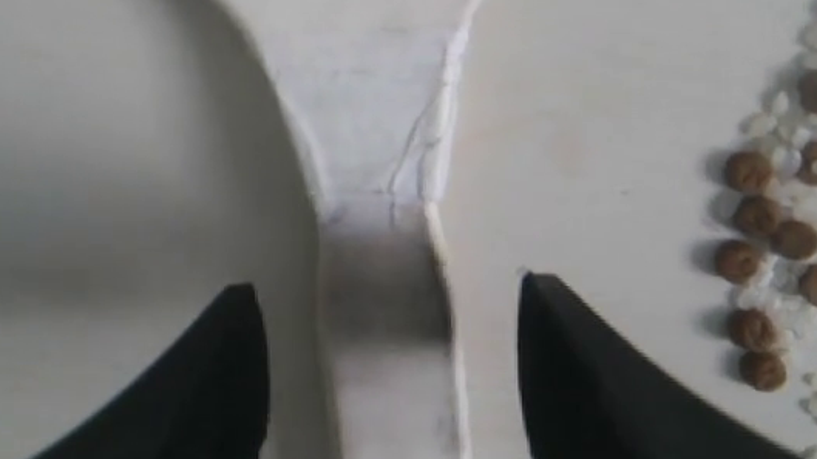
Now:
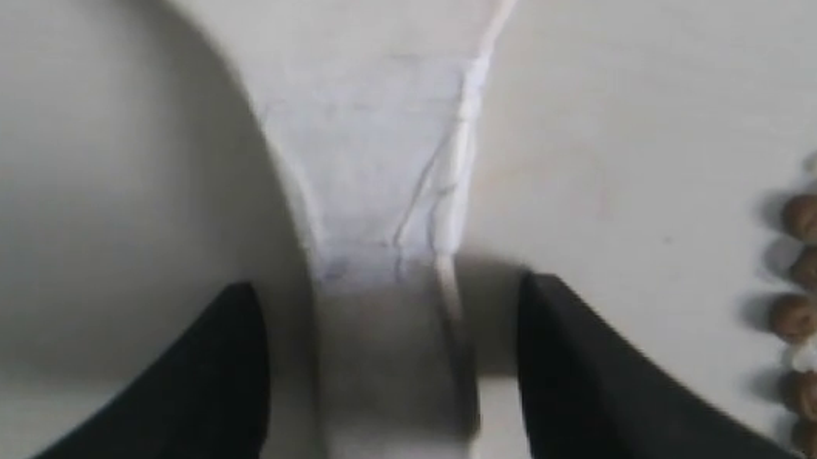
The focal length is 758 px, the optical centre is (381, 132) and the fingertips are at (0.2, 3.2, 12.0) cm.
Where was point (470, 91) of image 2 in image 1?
[452, 59]
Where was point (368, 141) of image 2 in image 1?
[365, 101]
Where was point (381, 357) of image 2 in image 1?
[377, 291]
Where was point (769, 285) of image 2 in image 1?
[714, 232]
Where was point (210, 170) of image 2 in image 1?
[231, 132]
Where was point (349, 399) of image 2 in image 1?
[350, 330]
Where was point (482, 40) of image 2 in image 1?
[462, 15]
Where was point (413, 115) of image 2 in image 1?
[403, 79]
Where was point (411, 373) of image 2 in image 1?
[403, 305]
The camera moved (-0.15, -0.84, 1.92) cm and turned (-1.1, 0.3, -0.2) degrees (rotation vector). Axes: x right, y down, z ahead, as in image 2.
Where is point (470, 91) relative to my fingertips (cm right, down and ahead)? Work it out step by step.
In image 1: (452, 59)
Lens distortion: small
Corrected for the turn = (452, 59) rotated by (1.1, -0.3, 0.2) degrees = (448, 45)
Disparity in y = 45 - 91 = -46 px
Pixels from centre = 45 - 132 = -87 px
Depth = (focal length · move down - pixels from centre · move ahead) / disparity = (758 · (-0.84) - (-87) · 1.92) / (-46) = (-636.72 - (-167.04)) / (-46) = -469.68 / (-46) = 10.2 cm
Right of the camera = (x - centre x) · depth / focal length = (470 - 381) · 10.2 / 758 = 1.2 cm
Down from the camera = (y - centre y) · depth / focal length = (91 - 132) · 10.2 / 758 = -0.6 cm
Offset = (right, down, depth) - fingertips = (1.2, -0.6, 10.2) - (0.2, 3.2, 12.0) = (1.0, -3.8, -1.8) cm
Would the fingertips close on that exact spot? no
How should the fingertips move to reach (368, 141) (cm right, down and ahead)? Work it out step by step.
In image 1: (365, 101)
Lens distortion: small
Corrected for the turn = (365, 101) rotated by (1.1, -0.3, 0.2) degrees = (361, 86)
Disparity in y = 86 - 141 = -55 px
Pixels from centre = 86 - 132 = -46 px
Depth = (focal length · move down - pixels from centre · move ahead) / disparity = (758 · (-0.84) - (-46) · 1.92) / (-55) = (-636.72 - (-88.32)) / (-55) = -548.4 / (-55) = 10.0 cm
Right of the camera = (x - centre x) · depth / focal length = (368 - 381) · 10.0 / 758 = -0.2 cm
Down from the camera = (y - centre y) · depth / focal length = (141 - 132) · 10.0 / 758 = 0.1 cm
Offset = (right, down, depth) - fingertips = (-0.2, 0.1, 10.0) - (0.2, 3.2, 12.0) = (-0.4, -3.1, -2.0) cm
Would the fingertips close on that exact spot? no
